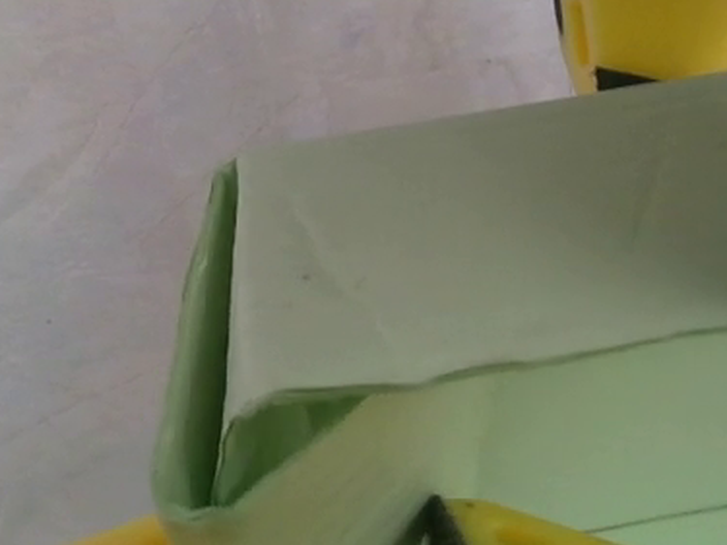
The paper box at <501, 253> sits 7 cm from the camera.
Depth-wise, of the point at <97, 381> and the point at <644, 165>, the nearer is the point at <644, 165>.
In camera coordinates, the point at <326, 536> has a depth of 7 cm.
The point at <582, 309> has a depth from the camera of 7 cm.
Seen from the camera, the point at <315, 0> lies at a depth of 29 cm.
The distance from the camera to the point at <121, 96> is 26 cm.
